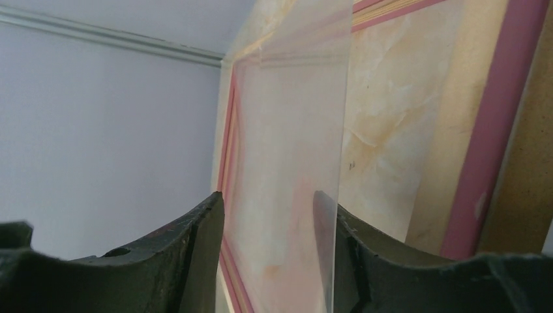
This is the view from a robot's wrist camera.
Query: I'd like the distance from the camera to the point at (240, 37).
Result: 525 mm
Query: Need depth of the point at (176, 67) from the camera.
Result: 715 mm
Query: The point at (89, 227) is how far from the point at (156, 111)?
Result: 309 mm
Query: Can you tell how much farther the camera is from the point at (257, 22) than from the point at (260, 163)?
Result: 74 mm
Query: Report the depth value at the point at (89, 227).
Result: 640 mm
